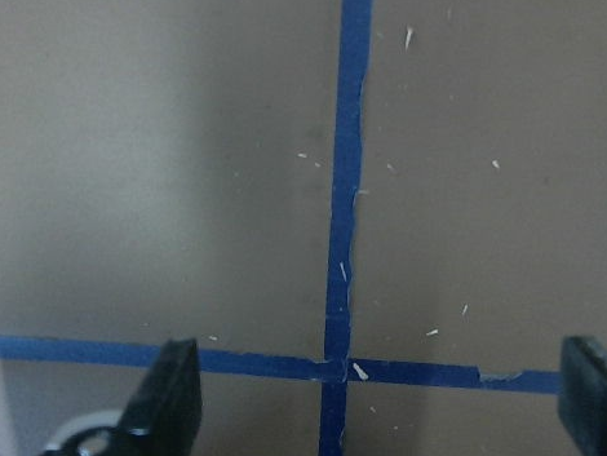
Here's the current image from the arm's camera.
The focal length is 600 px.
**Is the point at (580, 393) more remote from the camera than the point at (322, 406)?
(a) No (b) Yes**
(a) No

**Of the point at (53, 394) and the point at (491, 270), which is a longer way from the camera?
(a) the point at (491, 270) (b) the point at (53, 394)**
(b) the point at (53, 394)

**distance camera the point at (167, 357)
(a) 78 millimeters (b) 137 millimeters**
(b) 137 millimeters

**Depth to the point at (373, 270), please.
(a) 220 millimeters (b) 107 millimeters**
(a) 220 millimeters

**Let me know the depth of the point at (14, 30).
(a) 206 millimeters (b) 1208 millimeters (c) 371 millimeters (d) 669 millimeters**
(a) 206 millimeters

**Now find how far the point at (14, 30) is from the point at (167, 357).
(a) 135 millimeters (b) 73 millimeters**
(a) 135 millimeters

